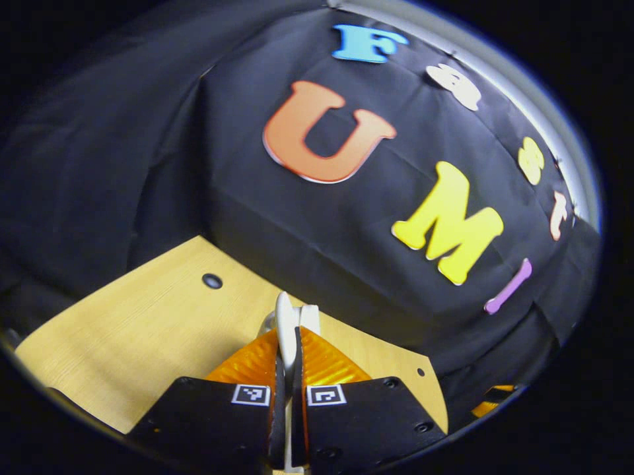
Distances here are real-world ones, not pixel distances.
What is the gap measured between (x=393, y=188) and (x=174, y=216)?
611mm

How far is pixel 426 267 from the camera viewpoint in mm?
547

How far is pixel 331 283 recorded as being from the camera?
566 millimetres

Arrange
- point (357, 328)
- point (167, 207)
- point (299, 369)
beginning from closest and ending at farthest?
1. point (299, 369)
2. point (167, 207)
3. point (357, 328)

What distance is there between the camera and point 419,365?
0.592 meters

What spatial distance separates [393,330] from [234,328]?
540 millimetres

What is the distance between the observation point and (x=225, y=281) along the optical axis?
1.482 feet

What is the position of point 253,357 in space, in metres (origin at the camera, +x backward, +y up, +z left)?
(-0.081, -0.065, 0.029)

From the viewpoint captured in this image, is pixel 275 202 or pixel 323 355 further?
pixel 275 202

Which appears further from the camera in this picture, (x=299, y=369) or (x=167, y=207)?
(x=167, y=207)

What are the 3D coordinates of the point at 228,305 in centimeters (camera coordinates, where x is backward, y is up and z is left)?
(-39.2, -16.5, 18.3)

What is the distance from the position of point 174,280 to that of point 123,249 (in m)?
0.328

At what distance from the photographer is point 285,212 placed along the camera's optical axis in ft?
1.663

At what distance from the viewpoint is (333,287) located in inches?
22.49

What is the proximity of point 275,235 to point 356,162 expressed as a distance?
11.53 inches

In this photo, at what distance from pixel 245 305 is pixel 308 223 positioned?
0.268m

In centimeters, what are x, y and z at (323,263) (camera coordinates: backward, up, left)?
(-54.8, -7.8, -1.7)

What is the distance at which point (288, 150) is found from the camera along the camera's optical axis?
46.6 centimetres

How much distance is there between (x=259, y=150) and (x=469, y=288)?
81.7 cm

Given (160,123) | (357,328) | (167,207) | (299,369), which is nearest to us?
(299,369)

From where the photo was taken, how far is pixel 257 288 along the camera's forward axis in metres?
0.507

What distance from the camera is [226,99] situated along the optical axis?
39.3 centimetres

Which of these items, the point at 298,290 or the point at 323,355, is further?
the point at 298,290
